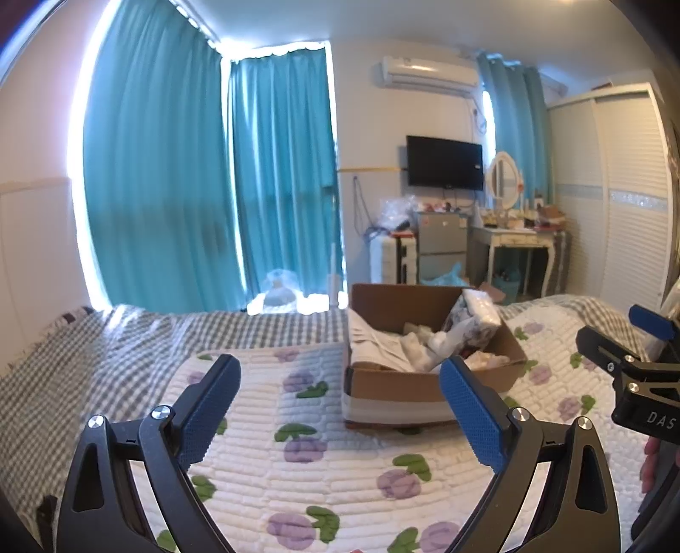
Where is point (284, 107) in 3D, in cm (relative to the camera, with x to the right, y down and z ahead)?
(-44.8, -152.4, 182.7)

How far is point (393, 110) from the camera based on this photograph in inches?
70.20

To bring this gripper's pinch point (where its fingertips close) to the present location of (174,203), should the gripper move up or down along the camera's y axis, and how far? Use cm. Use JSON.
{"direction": "up", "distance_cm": 50.5}

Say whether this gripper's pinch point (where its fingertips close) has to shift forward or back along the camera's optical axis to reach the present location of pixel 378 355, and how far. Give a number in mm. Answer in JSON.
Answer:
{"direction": "forward", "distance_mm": 120}

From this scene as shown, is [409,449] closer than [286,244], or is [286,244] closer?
[409,449]

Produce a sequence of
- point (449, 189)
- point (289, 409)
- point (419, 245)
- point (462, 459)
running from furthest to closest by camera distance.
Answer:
point (449, 189), point (419, 245), point (289, 409), point (462, 459)

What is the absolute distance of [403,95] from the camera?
1.732 m

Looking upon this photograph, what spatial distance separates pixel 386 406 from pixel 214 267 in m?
1.750

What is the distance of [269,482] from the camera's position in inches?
8.54

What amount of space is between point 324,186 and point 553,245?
2.073m

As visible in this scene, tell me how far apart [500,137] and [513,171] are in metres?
0.330

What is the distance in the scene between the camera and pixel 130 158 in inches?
31.64

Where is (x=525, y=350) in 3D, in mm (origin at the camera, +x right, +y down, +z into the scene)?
(338, 114, 372)

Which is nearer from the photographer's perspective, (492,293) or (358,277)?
(492,293)

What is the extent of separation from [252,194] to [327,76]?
1.263 meters

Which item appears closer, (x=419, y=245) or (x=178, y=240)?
(x=178, y=240)

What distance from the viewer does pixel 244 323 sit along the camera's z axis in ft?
1.743

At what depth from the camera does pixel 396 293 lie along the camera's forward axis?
39.8cm

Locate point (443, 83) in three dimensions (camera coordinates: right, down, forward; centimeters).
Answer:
(91.0, -173.1, 160.2)

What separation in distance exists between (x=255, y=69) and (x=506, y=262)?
288.5 centimetres

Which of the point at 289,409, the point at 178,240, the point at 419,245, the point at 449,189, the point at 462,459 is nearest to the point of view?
the point at 462,459

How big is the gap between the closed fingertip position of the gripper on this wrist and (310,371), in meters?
0.276

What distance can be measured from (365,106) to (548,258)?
2028mm

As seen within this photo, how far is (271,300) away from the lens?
1597 mm

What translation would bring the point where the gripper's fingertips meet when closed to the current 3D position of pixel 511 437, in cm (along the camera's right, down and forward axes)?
(5.4, 1.1, -7.3)

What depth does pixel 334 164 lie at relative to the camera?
2.044 meters

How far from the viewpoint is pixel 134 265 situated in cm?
92.4
